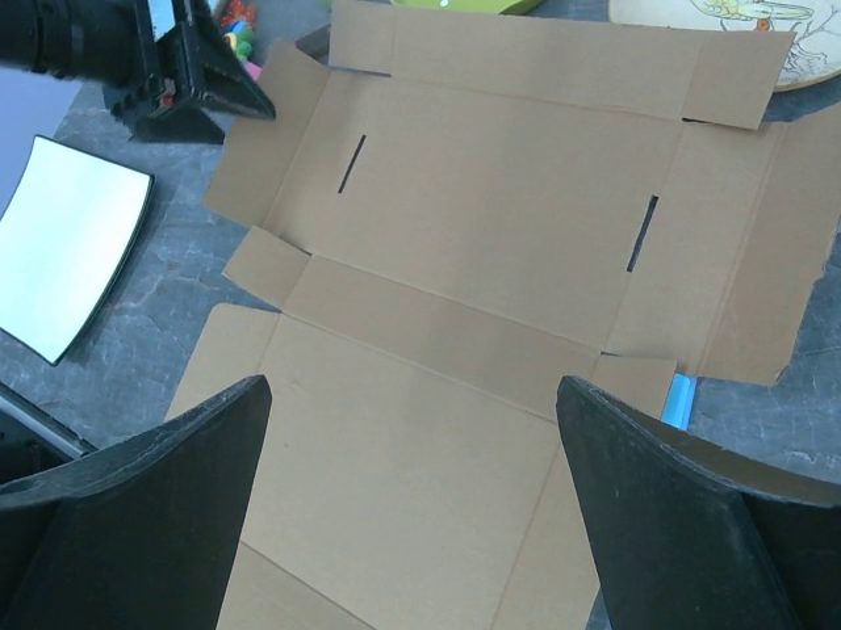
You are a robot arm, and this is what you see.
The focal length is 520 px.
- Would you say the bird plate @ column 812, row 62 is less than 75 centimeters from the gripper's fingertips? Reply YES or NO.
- YES
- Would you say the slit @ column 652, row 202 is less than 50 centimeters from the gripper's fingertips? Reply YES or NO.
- YES
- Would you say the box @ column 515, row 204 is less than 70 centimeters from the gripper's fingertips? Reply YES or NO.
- YES
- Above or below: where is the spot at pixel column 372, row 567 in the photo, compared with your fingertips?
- below
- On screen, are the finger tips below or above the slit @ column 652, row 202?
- below
